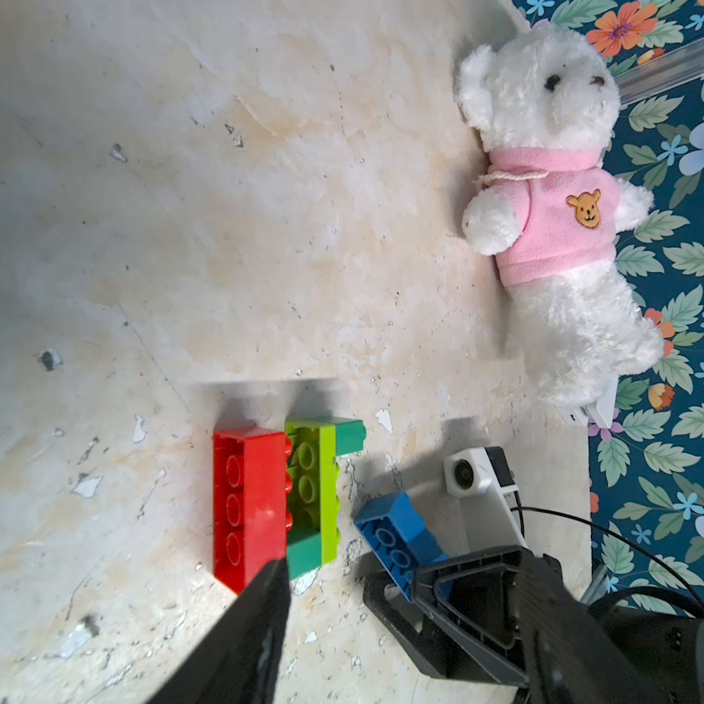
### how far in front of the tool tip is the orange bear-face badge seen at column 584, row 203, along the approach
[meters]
Looks like 0.302 m.

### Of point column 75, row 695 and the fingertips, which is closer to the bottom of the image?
Point column 75, row 695 is closer to the bottom edge than the fingertips.

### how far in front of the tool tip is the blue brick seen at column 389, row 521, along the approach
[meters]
Looks like 0.110 m.

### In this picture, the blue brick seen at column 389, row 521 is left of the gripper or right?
It's left for the blue brick seen at column 389, row 521.

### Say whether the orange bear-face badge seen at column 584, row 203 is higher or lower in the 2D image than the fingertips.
The orange bear-face badge seen at column 584, row 203 is higher in the 2D image.

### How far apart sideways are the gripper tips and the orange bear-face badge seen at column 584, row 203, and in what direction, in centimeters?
For the orange bear-face badge seen at column 584, row 203: 15.3 cm to the right.

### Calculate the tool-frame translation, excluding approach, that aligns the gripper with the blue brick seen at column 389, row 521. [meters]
Aligning the claw with the blue brick seen at column 389, row 521 in gripper coordinates takes 0.013 m to the left and 0.107 m down.

